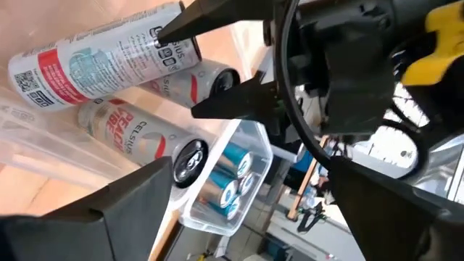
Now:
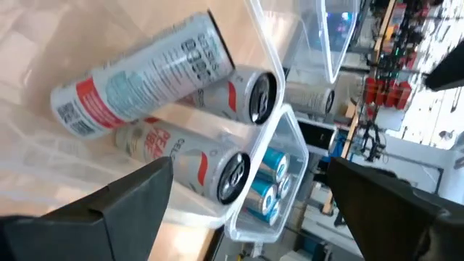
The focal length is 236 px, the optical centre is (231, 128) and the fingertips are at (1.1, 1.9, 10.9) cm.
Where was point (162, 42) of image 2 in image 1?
[132, 24]
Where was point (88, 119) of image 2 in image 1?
[48, 91]
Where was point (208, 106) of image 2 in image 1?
[172, 95]
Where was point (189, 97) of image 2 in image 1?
[156, 84]
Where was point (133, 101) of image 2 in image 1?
[96, 79]
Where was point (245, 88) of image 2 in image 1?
[207, 81]
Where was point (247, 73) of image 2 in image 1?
[211, 67]
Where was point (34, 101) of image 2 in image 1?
out of view
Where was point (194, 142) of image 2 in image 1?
[155, 126]
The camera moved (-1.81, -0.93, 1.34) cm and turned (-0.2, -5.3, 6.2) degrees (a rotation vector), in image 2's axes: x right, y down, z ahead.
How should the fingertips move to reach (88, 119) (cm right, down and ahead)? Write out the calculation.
In image 1: (48, 91)
Lens distortion: small, but there's too little parallax to triangulate reliably
Depth by eye ≈ 20.3 cm
Right of the camera = (x - centre x) * depth / focal length = (88 - 231) * 20.3 / 236 = -12.3 cm
Down from the camera = (y - centre y) * depth / focal length = (119 - 128) * 20.3 / 236 = -0.8 cm
From the fingertips = (right, down, depth) - fingertips = (-12.3, -0.8, 20.3) - (1.1, 1.9, 10.9) = (-13.4, -2.7, 9.4) cm
Between the fingers? no
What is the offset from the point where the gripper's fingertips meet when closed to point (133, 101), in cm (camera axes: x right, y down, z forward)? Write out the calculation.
In image 1: (96, 79)
Lens distortion: small
Corrected for the turn = (96, 79) rotated by (0.2, 5.3, -6.2) degrees = (119, 94)
Parallax in x = 119 - 133 = -14 px
Pixels from centre = 119 - 231 = -112 px
Depth = (focal length * move right - pixels from centre * move ahead) / parallax = (236 * (-1.81) - (-112) * 1.34) / (-14) = (-427.16 - (-150.08)) / (-14) = -277.08 / (-14) = 19.8 cm
Right of the camera = (x - centre x) * depth / focal length = (133 - 231) * 19.8 / 236 = -8.2 cm
Down from the camera = (y - centre y) * depth / focal length = (101 - 128) * 19.8 / 236 = -2.3 cm
From the fingertips = (right, down, depth) - fingertips = (-8.2, -2.3, 19.8) - (1.1, 1.9, 10.9) = (-9.3, -4.2, 8.9) cm
Between the fingers? no
